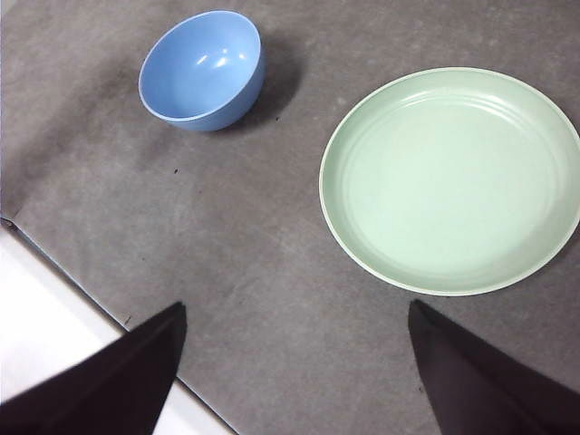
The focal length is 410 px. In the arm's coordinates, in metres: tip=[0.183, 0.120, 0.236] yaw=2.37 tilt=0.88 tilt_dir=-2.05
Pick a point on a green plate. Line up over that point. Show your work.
Green plate: pixel (449, 171)
Going straight down, the gripper lands at: (390, 377)
Gap right in the picture ≈ 0.067 m
Gap up in the picture ≈ 0.160 m
Picture right, in the arm's axes = (cos(yaw), sin(yaw)) = (cos(2.37), sin(2.37)) = (-0.717, 0.697)
Picture up, in the arm's axes = (-sin(yaw), cos(yaw)) = (-0.697, -0.717)
Move = gap right * picture right + gap up * picture up = 0.067 * (-0.717, 0.697) + 0.160 * (-0.697, -0.717) = (-0.160, -0.068) m
Target = tip + move = (0.183, 0.120) + (-0.160, -0.068) = (0.023, 0.052) m
Length of the move = sqrt((-0.160)^2 + (-0.068)^2) = 0.174 m
Lined up before the move (within 0.02 m)? 0.174 >= 0.02, so no
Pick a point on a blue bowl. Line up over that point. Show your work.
Blue bowl: pixel (202, 72)
Going straight down, the gripper lands at: (390, 377)
Gap right in the picture ≈ -0.176 m
Gap up in the picture ≈ 0.327 m
Picture right, in the arm's axes = (cos(yaw), sin(yaw)) = (cos(2.37), sin(2.37)) = (-0.717, 0.697)
Picture up, in the arm's axes = (-sin(yaw), cos(yaw)) = (-0.697, -0.717)
Move = gap right * picture right + gap up * picture up = -0.176 * (-0.717, 0.697) + 0.327 * (-0.697, -0.717) = (-0.102, -0.357) m
Target = tip + move = (0.183, 0.120) + (-0.102, -0.357) = (0.081, -0.237) m
Length of the move = sqrt((-0.102)^2 + (-0.357)^2) = 0.371 m
Lined up before the move (within 0.02 m)? 0.371 >= 0.02, so no
